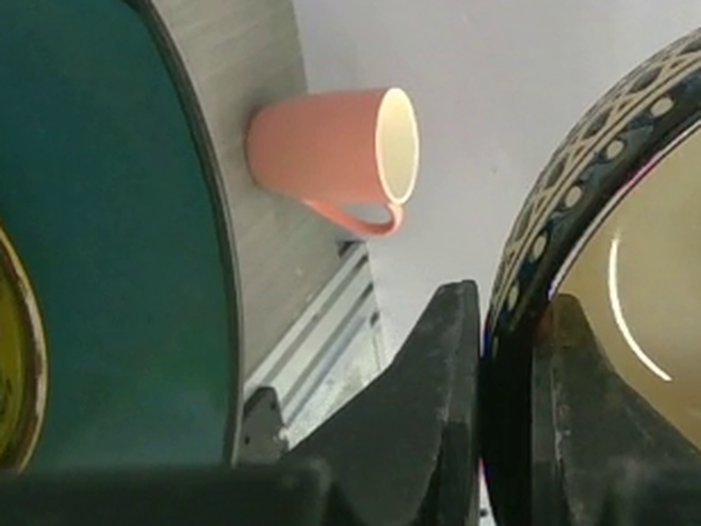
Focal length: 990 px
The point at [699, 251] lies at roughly 15.5 centimetres from the camera.
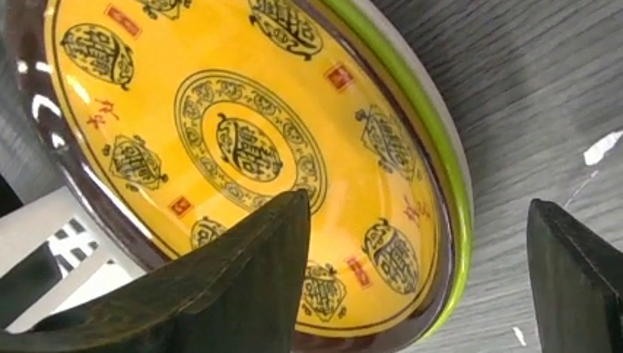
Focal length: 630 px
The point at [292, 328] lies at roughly 13.9 centimetres from the camera.
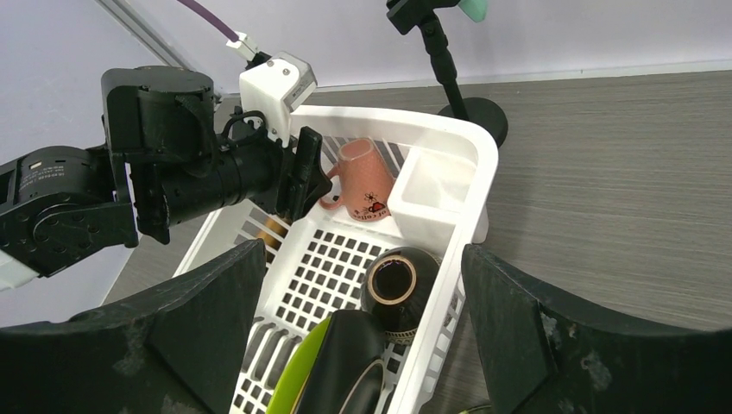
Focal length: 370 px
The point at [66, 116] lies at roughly 69.1 centimetres from the camera.
